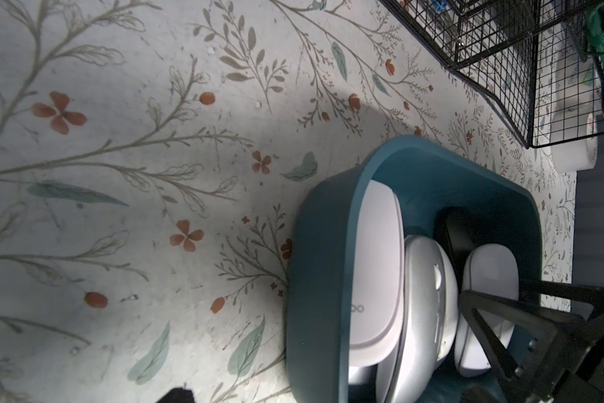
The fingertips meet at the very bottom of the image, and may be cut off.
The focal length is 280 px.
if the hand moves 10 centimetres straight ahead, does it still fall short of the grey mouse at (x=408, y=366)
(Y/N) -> N
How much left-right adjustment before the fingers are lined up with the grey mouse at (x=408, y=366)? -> right by 1.9 inches
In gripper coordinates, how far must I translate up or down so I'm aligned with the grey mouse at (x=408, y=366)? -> down by 1.7 inches
